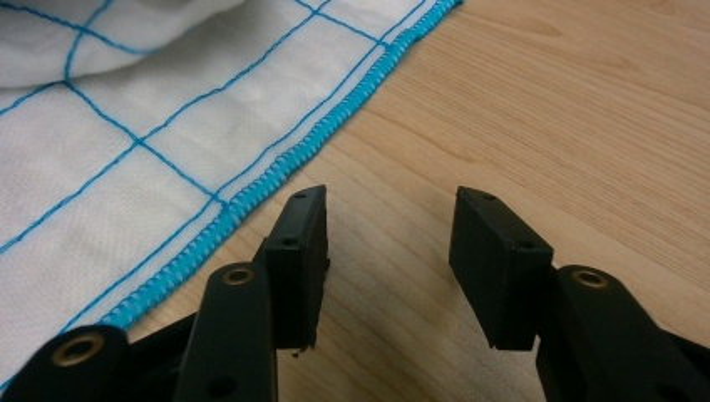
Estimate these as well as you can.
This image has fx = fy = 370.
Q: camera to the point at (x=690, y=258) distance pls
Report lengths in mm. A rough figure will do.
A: Approximately 119 millimeters
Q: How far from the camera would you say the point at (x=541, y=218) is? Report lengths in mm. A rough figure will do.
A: Approximately 122 millimeters
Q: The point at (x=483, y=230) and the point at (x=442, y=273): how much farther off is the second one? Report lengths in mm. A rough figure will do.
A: Approximately 32 millimeters
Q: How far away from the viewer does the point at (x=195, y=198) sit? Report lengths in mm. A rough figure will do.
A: Approximately 116 millimeters
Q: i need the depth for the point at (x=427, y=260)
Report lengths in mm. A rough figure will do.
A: Approximately 112 millimeters
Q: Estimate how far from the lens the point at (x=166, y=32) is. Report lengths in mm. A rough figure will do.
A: Approximately 141 millimeters
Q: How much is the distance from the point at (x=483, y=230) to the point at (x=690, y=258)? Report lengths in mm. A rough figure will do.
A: Approximately 93 millimeters
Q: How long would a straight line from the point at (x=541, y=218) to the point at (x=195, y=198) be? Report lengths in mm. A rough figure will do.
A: Approximately 114 millimeters
